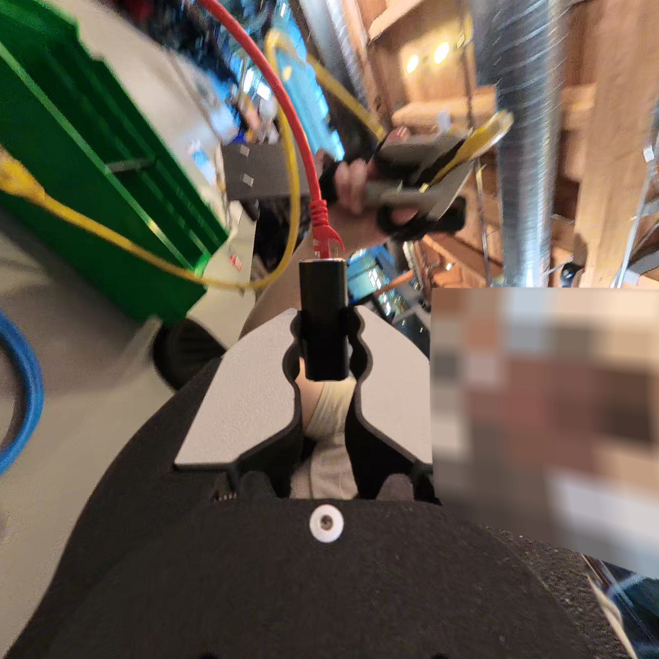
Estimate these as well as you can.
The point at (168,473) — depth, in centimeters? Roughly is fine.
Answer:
I'd say 6 centimeters.
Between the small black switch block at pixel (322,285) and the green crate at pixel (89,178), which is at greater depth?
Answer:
The green crate sits farther back.
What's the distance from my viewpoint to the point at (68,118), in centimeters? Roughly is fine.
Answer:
35 centimeters or so.
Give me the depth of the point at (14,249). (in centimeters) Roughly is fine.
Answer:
24 centimeters, roughly.
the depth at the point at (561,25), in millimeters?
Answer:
Close to 1681 millimeters.
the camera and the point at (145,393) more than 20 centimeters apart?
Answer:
yes
